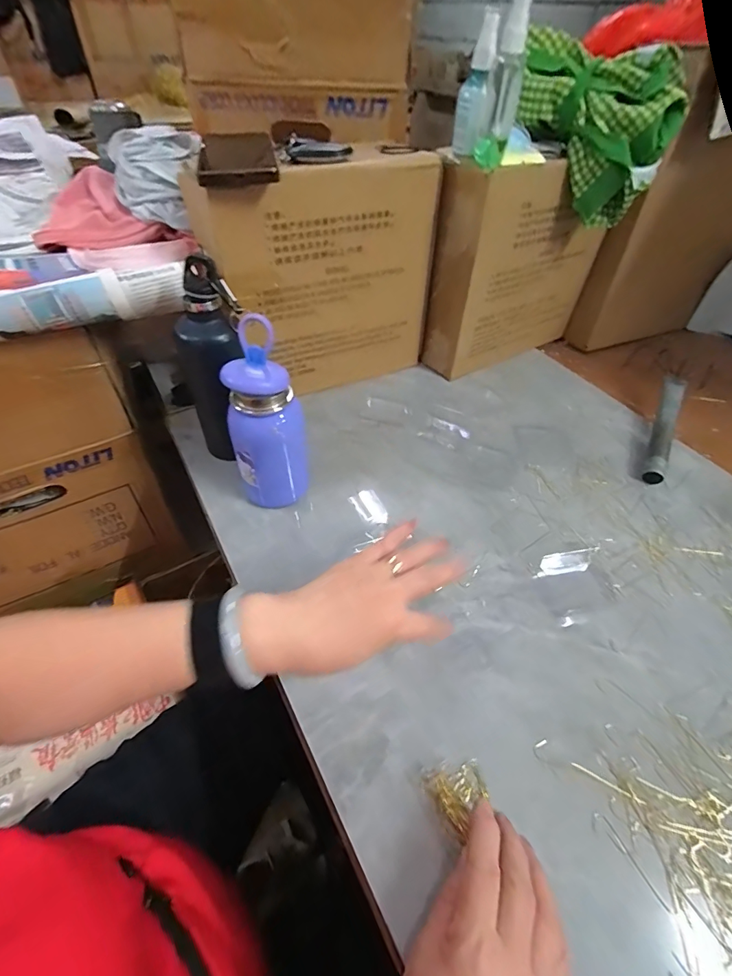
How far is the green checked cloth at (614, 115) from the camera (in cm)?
53.2
